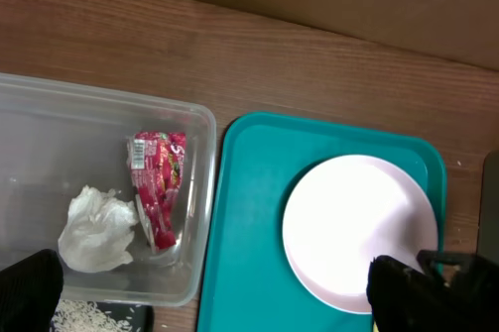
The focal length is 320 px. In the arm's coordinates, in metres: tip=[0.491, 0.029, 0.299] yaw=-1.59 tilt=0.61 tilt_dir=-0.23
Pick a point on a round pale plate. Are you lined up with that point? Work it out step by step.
Round pale plate: pixel (359, 217)
Where the gripper would land if lowered straight down: (177, 216)
Gap right in the picture ≈ 0.236 m
Gap up in the picture ≈ 0.000 m
Picture right, in the arm's axes = (cos(yaw), sin(yaw)) = (cos(-1.59), sin(-1.59)) = (-0.019, -1.000)
Picture up, in the arm's axes = (-sin(yaw), cos(yaw)) = (1.000, -0.019)
Move = gap right × picture right + gap up × picture up = 0.236 × (-0.019, -1.000) + 0.000 × (1.000, -0.019) = (-0.004, -0.236) m
Target = tip + move = (0.491, 0.029) + (-0.004, -0.236) = (0.487, -0.207) m
Distance to move = √((-0.004)² + (-0.236)²) = 0.236 m
Lined up (within 0.02 m)? 0.236 ≥ 0.02, so no
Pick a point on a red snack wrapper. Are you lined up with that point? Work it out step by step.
Red snack wrapper: pixel (157, 148)
Where the gripper would land if lowered straight down: (177, 216)
Gap right in the picture ≈ -0.027 m
Gap up in the picture ≈ 0.079 m
Picture right, in the arm's axes = (cos(yaw), sin(yaw)) = (cos(-1.59), sin(-1.59)) = (-0.019, -1.000)
Picture up, in the arm's axes = (-sin(yaw), cos(yaw)) = (1.000, -0.019)
Move = gap right × picture right + gap up × picture up = -0.027 × (-0.019, -1.000) + 0.079 × (1.000, -0.019) = (0.080, 0.025) m
Target = tip + move = (0.491, 0.029) + (0.080, 0.025) = (0.571, 0.054) m
Distance to move = √(0.080² + 0.025²) = 0.084 m
Lined up (within 0.02 m)? 0.084 ≥ 0.02, so no
